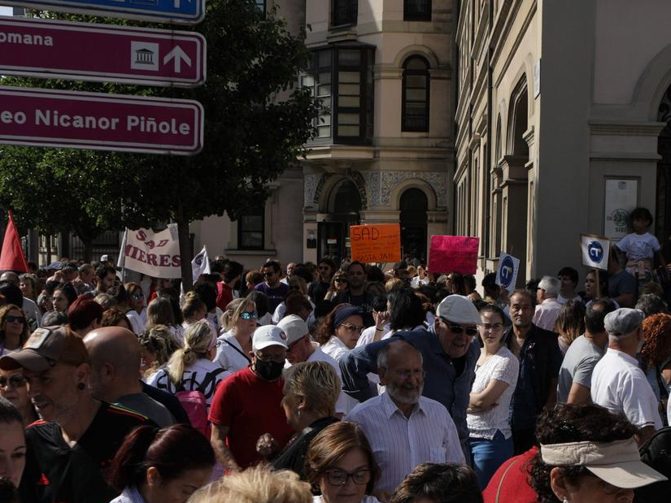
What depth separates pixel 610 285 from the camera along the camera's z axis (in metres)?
11.7

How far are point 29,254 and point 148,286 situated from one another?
26994 mm

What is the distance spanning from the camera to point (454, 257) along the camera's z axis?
17.2 m

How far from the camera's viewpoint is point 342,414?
6955 millimetres

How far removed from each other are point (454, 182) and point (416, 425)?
114 ft

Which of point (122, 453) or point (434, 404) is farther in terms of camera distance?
point (434, 404)

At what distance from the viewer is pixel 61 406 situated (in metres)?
5.16

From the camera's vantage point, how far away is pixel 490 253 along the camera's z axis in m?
20.6

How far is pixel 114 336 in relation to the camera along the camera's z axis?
550cm

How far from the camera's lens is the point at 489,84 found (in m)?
23.2

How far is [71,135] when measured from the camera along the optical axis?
7.91 m

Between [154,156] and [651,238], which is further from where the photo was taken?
[154,156]

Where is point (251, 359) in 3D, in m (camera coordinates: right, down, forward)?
(-0.62, 0.82, 8.43)

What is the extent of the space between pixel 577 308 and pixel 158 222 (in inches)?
593

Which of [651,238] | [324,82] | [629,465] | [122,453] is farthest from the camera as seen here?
[324,82]

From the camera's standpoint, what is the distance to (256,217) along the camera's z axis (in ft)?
152

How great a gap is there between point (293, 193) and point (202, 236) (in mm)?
4016

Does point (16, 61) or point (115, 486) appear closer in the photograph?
point (115, 486)

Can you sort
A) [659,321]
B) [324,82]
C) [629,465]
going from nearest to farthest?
[629,465], [659,321], [324,82]

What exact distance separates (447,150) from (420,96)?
2292 millimetres

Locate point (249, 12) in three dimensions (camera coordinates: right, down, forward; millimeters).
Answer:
(-1563, -4455, 21764)

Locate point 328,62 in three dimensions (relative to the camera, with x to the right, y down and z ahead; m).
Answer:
(-0.19, -7.09, 43.13)

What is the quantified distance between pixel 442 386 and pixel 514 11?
34.4 ft
